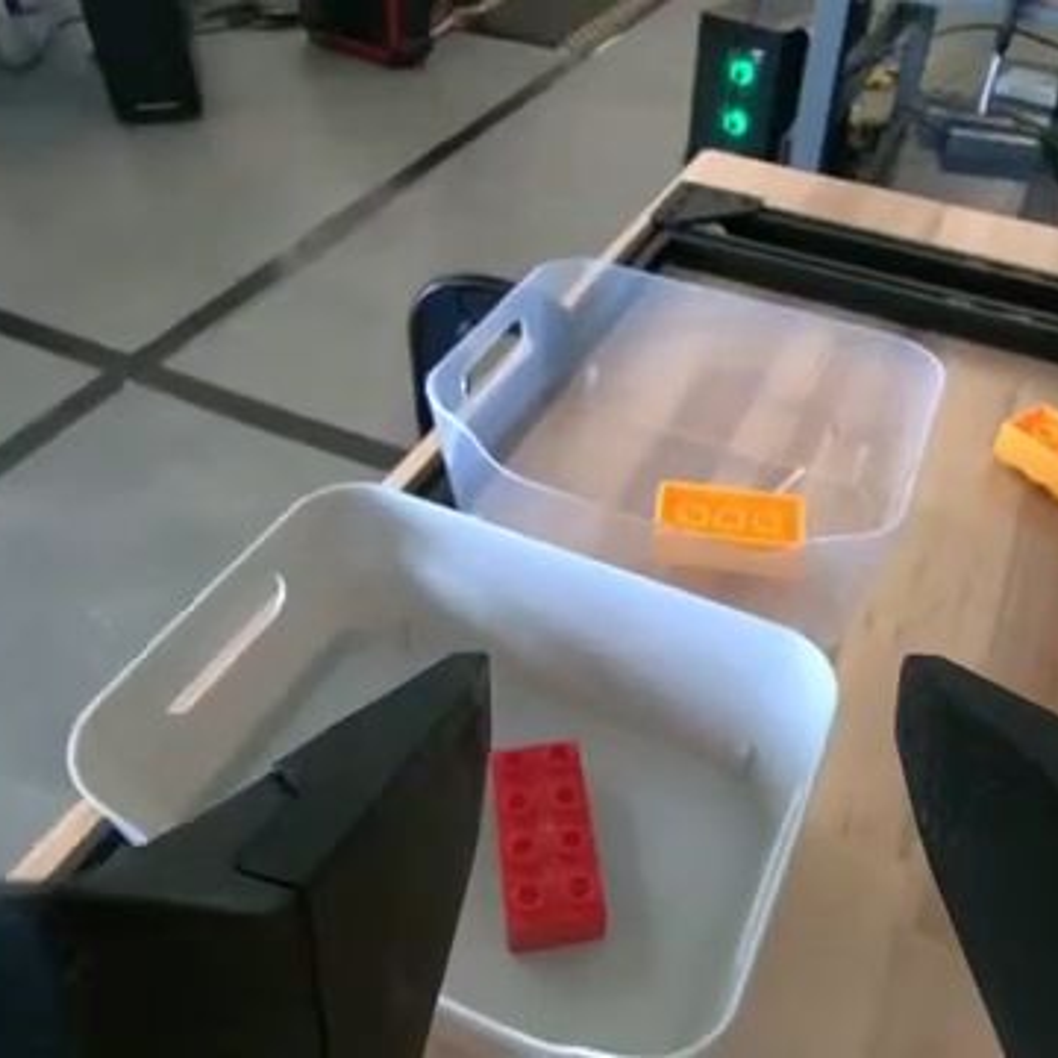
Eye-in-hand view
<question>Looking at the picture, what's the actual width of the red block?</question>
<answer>~1.3 in.</answer>
